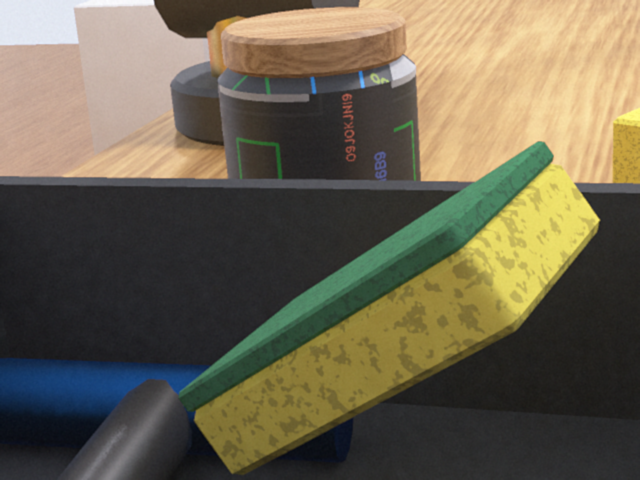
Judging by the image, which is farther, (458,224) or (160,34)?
(160,34)

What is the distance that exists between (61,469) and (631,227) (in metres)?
0.182

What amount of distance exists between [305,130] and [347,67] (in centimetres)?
2.8

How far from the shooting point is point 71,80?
4470mm

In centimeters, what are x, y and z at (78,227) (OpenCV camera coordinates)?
(-7.9, -0.4, 38.1)

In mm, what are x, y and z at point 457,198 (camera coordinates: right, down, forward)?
(33, -10, 280)

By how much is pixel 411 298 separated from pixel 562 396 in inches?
5.07

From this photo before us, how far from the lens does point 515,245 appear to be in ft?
0.812

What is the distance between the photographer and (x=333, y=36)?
427mm

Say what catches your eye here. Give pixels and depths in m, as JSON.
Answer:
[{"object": "sponge", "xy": [396, 312], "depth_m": 0.246}]

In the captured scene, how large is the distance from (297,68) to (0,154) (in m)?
3.187

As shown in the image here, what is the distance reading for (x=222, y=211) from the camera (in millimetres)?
364

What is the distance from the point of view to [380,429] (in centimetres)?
35.6

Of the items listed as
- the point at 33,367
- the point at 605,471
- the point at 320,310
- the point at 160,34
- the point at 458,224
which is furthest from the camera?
the point at 160,34

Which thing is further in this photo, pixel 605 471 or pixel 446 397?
pixel 446 397

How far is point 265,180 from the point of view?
36.5 cm

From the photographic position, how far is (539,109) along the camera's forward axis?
2.399 feet

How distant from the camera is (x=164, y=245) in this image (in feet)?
1.229
